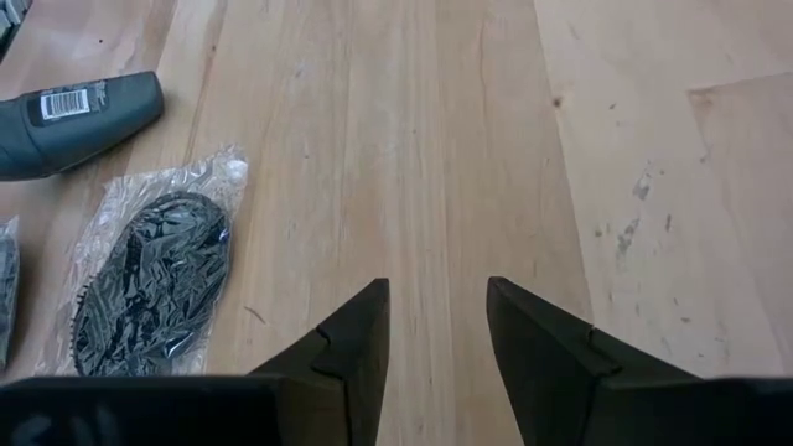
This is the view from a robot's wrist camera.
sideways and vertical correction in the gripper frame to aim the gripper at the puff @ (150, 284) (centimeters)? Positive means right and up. [-13.0, -3.8]
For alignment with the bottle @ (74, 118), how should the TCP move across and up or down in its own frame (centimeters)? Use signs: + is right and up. [-19.0, 3.4]
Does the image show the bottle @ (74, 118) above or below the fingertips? above
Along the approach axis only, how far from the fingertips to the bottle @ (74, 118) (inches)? 5.2
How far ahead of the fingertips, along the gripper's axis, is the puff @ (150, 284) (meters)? 0.074
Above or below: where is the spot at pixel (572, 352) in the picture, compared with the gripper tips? below
